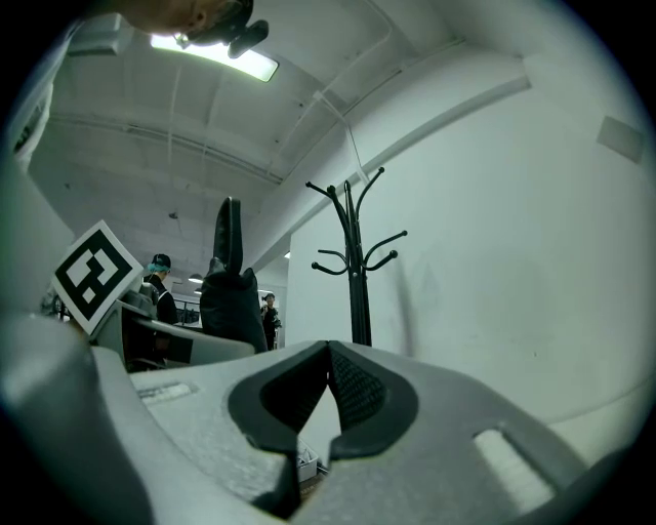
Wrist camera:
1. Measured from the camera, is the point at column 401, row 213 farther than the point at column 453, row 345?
yes
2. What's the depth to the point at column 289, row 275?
approximately 157.6 cm
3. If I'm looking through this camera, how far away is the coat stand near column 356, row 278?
approximately 46.7 cm
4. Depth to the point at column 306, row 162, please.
approximately 189.2 cm
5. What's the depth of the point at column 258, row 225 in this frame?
approximately 314.2 cm
